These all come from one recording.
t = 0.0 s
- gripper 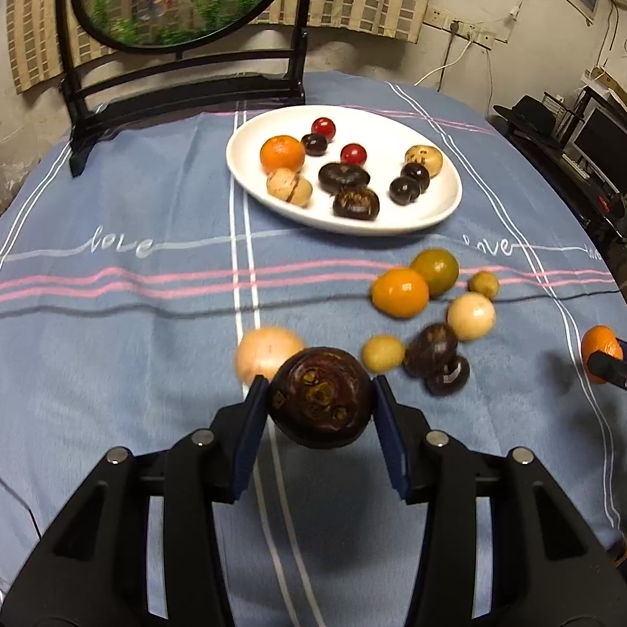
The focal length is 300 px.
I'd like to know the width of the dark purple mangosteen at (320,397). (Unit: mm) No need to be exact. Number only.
40
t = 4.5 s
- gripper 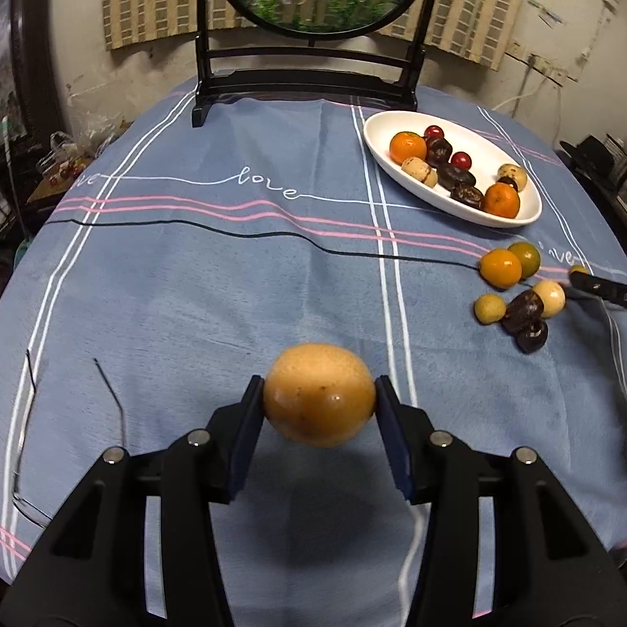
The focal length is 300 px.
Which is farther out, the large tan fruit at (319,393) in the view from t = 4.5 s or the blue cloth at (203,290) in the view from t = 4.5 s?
blue cloth
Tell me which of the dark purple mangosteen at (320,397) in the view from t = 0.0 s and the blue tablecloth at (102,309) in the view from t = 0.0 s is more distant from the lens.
blue tablecloth
